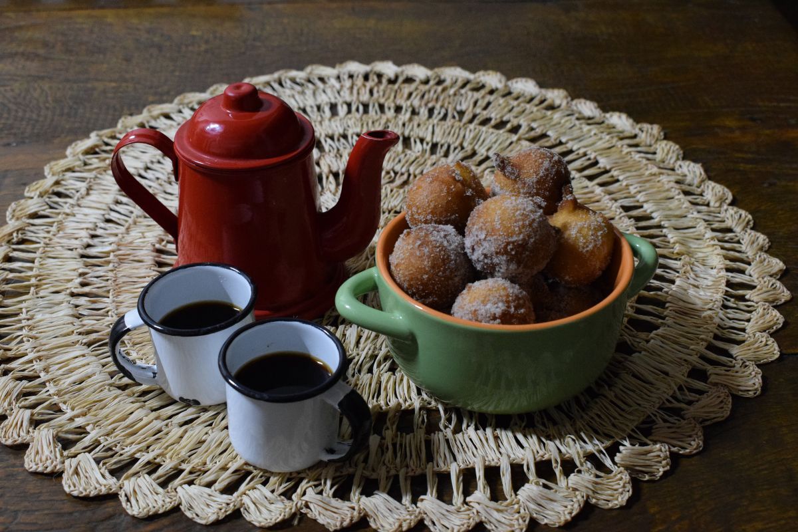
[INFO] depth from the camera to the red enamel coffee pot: 63.5 cm
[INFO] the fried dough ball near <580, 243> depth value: 58.6 cm
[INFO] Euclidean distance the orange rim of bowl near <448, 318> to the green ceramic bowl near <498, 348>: 2.8 cm
